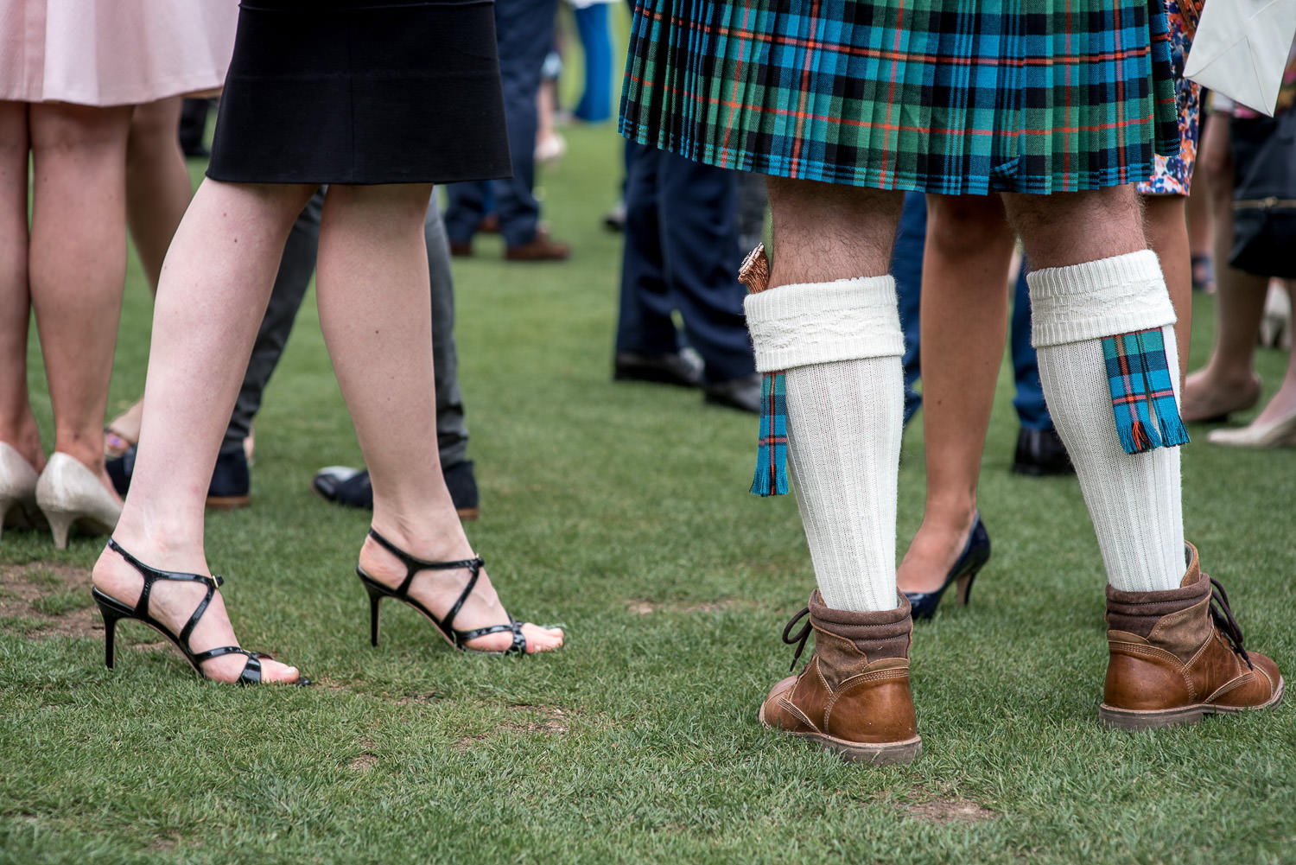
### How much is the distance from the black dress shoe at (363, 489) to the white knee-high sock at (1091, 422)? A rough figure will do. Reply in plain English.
The real-world distance between the black dress shoe at (363, 489) and the white knee-high sock at (1091, 422) is approximately 1.0m.

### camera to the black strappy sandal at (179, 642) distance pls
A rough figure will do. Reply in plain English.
From the viewpoint of this photo, the black strappy sandal at (179, 642) is 1.7m away.

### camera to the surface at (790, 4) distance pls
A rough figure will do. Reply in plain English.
The surface at (790, 4) is at a depth of 1.5m.

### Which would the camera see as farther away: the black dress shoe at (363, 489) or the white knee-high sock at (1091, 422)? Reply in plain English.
For the black dress shoe at (363, 489) versus the white knee-high sock at (1091, 422), the deeper object is the black dress shoe.

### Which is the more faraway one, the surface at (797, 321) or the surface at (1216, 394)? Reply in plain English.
Between the surface at (797, 321) and the surface at (1216, 394), the more distant from the lens is the surface at (1216, 394).

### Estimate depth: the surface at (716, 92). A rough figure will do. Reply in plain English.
The surface at (716, 92) is at a depth of 1.5m.

